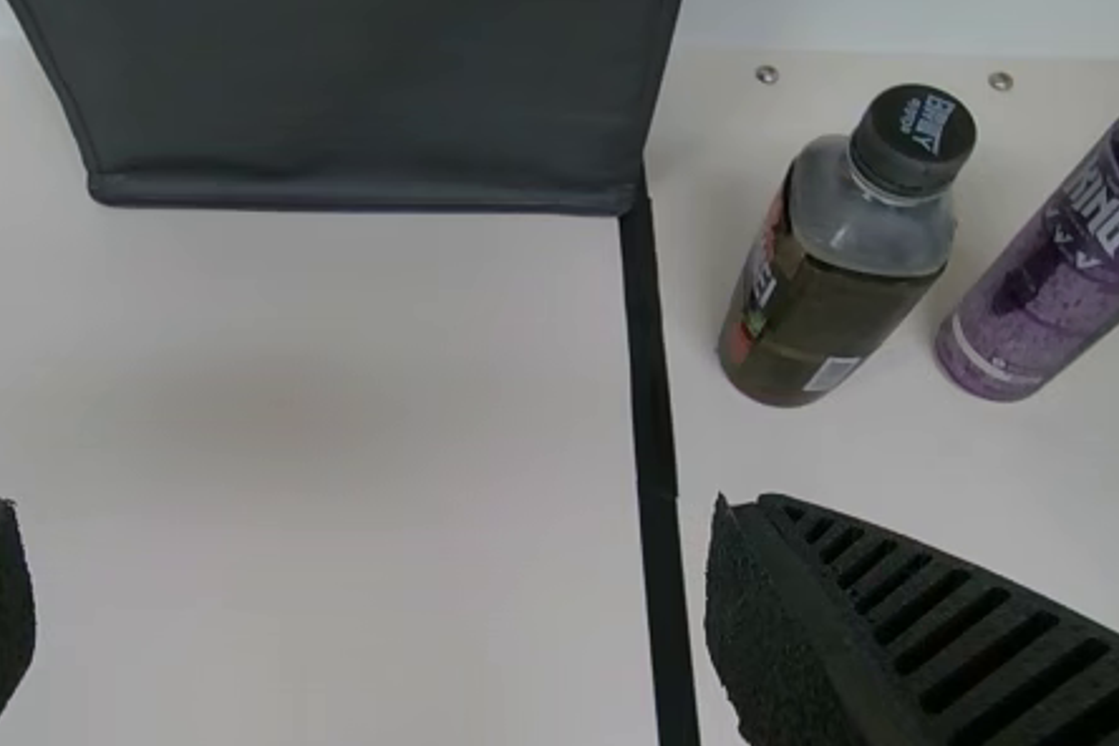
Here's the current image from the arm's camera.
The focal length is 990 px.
the bottle at column 855, row 238 est. width: 6.8 cm
nearer the camera, the black bag or the bottle at column 855, row 238: the bottle
